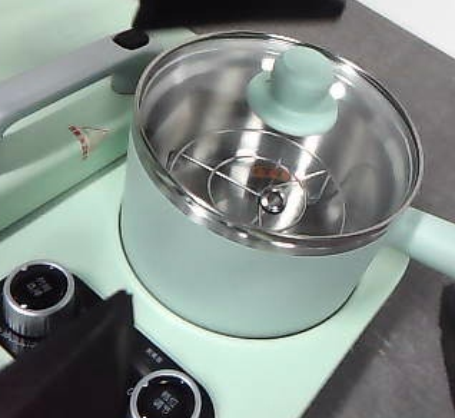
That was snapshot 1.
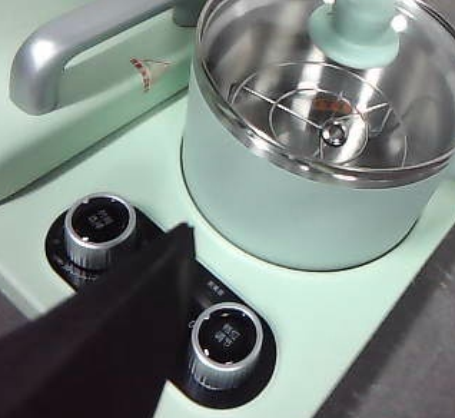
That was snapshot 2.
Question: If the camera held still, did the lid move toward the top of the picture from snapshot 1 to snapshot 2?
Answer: yes

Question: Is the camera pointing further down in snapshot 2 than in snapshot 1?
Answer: yes

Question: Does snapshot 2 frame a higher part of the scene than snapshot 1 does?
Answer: no

